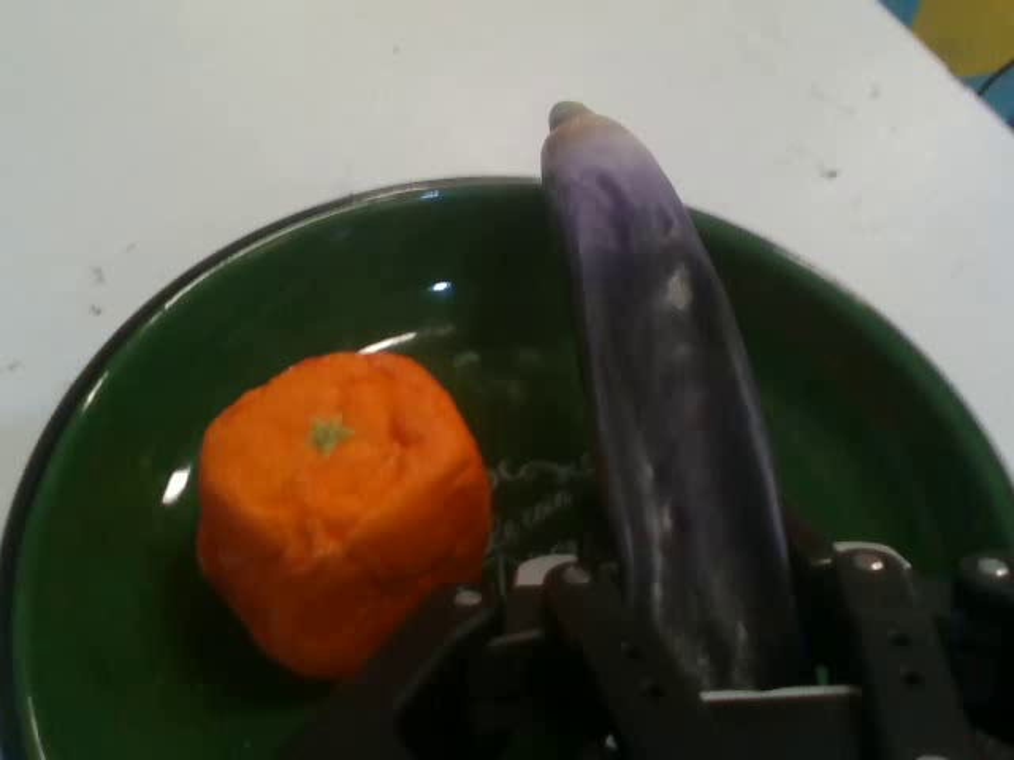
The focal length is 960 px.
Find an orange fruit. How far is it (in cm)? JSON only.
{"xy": [341, 507], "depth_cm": 18.5}
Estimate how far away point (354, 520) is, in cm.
18.3
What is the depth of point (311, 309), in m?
0.258
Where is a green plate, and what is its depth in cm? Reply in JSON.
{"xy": [888, 364], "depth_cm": 25.0}
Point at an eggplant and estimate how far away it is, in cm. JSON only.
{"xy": [666, 445], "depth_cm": 16.3}
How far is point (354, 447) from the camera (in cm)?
19.2
